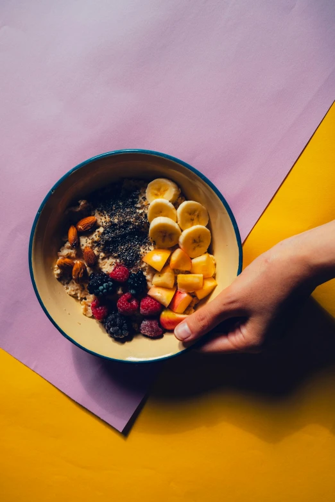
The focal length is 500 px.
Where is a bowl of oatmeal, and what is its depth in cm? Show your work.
Pixel: (131, 252)
Endpoints: (63, 334), (198, 173)
Size in pixels = √((198 - 63)² + (334 - 173)²) = 210 px
True size ≈ 18.2 cm
Depth = focal length × true size / size in pixels = 500 × 18.2 / 210 = 43.3 cm
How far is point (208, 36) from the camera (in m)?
0.472
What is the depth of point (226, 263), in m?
0.422
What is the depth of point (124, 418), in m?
0.476
